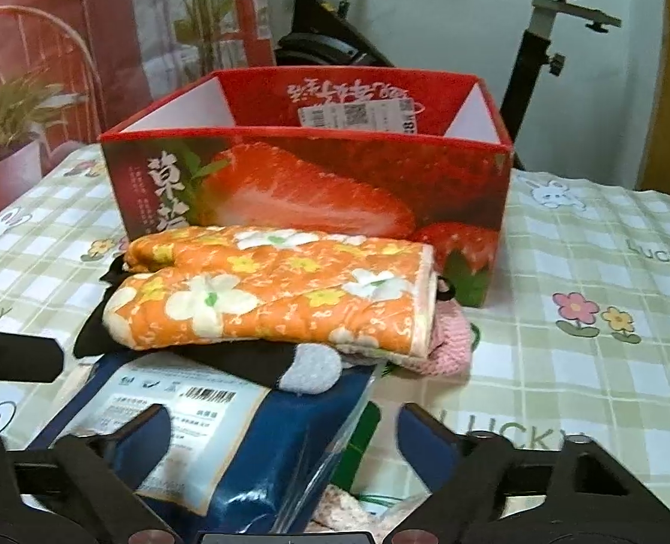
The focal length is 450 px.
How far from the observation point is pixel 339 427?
18.1cm

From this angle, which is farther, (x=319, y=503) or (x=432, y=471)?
(x=319, y=503)

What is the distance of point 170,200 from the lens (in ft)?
1.091

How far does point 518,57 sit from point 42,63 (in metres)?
0.951

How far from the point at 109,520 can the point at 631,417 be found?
301 mm

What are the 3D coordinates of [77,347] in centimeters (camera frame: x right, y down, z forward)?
(-16.3, 4.6, 24.9)

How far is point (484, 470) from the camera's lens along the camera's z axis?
0.250 feet

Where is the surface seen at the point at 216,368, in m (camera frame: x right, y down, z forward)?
(-0.056, 0.045, 0.201)

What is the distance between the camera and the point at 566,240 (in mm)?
405

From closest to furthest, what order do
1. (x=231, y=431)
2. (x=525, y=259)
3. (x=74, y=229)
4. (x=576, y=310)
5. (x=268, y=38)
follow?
1. (x=231, y=431)
2. (x=576, y=310)
3. (x=525, y=259)
4. (x=74, y=229)
5. (x=268, y=38)

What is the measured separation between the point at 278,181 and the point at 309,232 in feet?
0.138

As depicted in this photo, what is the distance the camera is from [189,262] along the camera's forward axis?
23.8cm

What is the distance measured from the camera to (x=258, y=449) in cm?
16.2

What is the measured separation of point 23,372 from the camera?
5.44 inches

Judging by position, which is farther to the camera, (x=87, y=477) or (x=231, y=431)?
(x=231, y=431)

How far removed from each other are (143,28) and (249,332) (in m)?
0.787

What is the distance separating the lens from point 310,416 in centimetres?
17.7

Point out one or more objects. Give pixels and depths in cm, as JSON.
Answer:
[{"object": "navy packet", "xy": [299, 426], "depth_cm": 17.2}]
